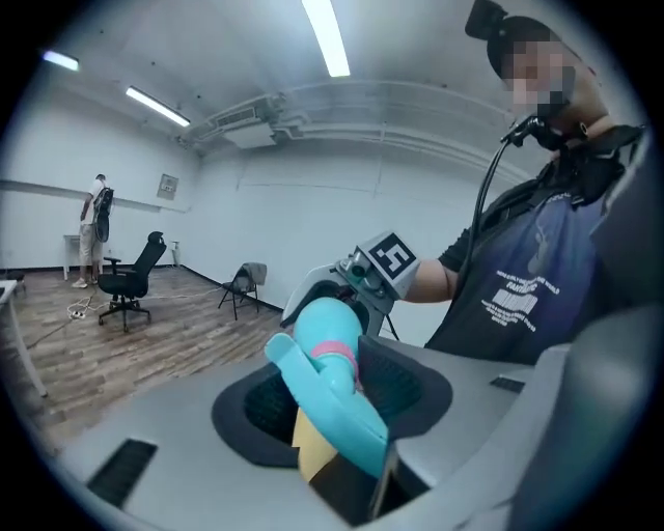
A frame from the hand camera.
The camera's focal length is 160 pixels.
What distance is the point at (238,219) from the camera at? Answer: Close to 10.0 feet.
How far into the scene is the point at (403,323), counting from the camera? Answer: Roughly 7.7 feet from the viewpoint.
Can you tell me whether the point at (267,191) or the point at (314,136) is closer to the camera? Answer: The point at (314,136) is the nearer one.
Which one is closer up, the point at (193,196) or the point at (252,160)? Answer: The point at (252,160) is nearer.
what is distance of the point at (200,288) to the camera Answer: It's about 9.2 feet away.
